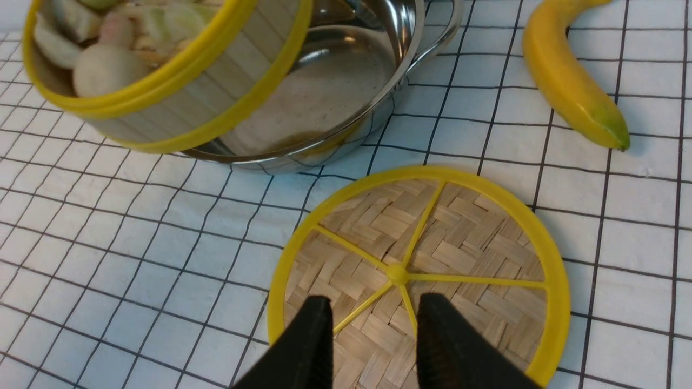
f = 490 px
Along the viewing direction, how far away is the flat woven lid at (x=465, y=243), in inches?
That's 14.2 inches.
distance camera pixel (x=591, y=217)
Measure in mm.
Roughly 363 millimetres.
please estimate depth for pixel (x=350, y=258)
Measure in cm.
Approximately 38.0 centimetres.
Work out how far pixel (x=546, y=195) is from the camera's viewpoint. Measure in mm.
Roughly 382 millimetres from the viewpoint.
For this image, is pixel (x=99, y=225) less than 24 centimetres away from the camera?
no
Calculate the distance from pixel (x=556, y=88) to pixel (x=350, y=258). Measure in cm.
About 21.4 centimetres apart.
